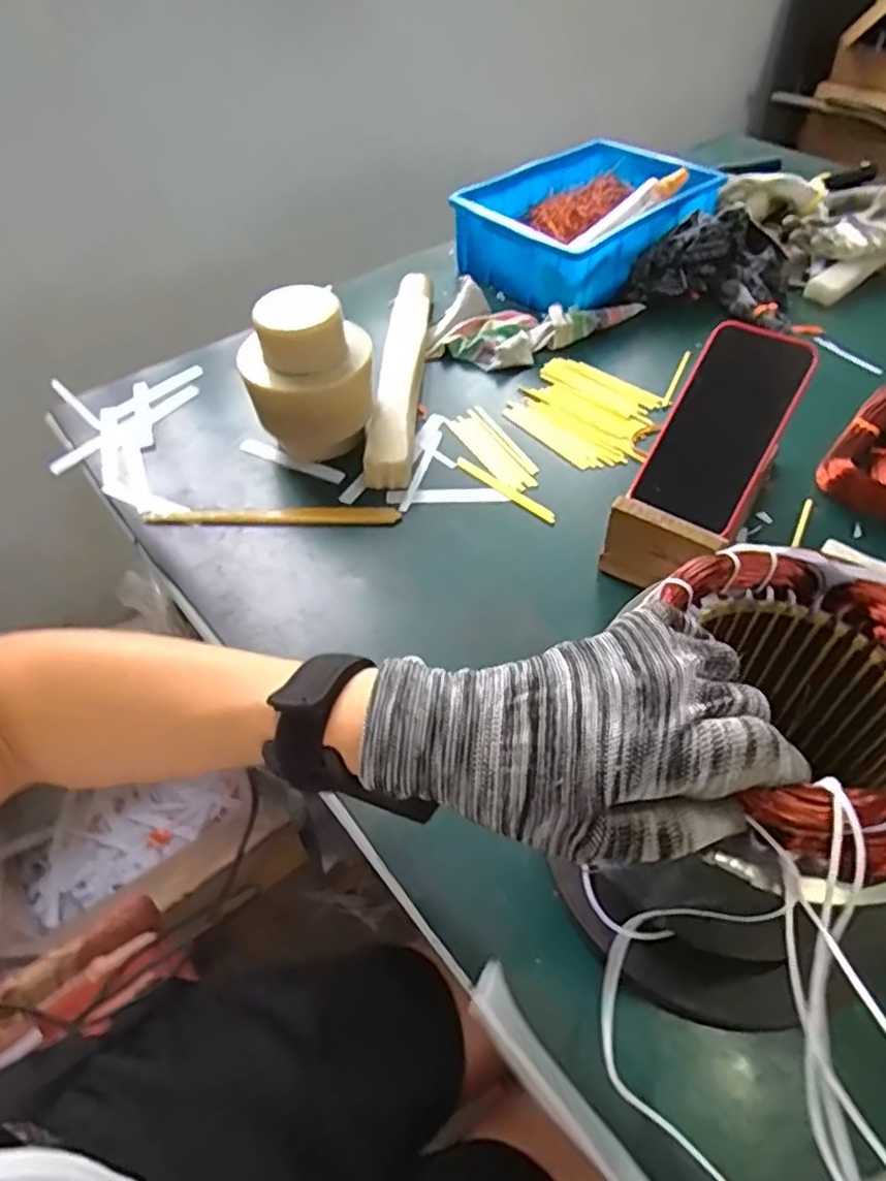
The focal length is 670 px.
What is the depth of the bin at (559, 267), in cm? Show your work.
Edge pixels: (458, 272), (726, 178)
Physical size ≈ 34.9 cm
Apparent size = √((726 − 458)² + (272 − 178)²) = 284 px
Depth = focal length × physical size / apparent size = 670 × 34.9 / 284 = 82.3 cm
